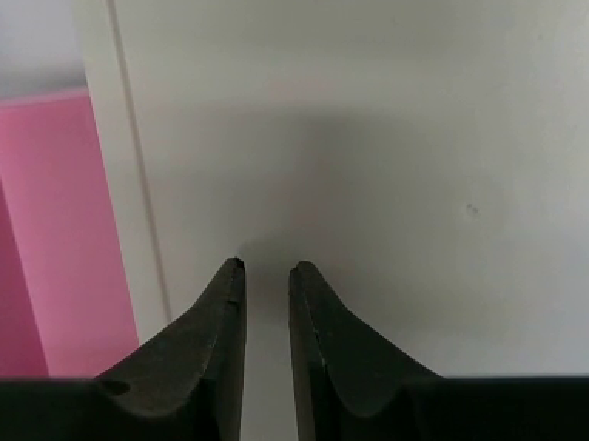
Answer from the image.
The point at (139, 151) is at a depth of 149mm.
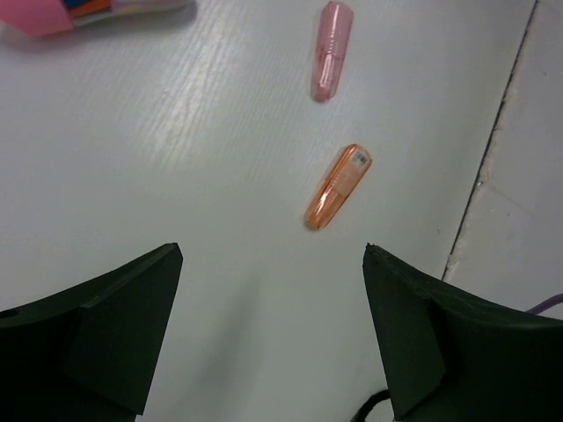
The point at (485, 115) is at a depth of 379mm.
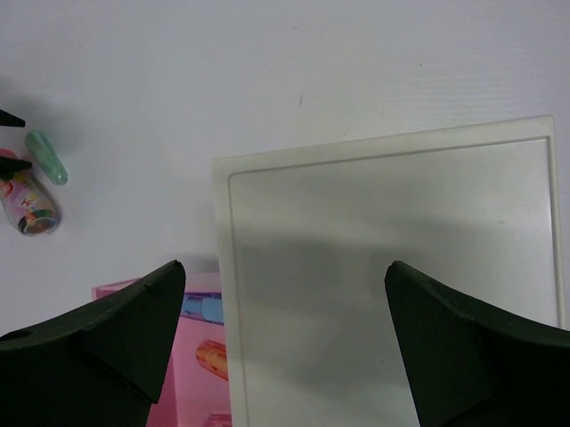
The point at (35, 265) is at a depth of 483mm.
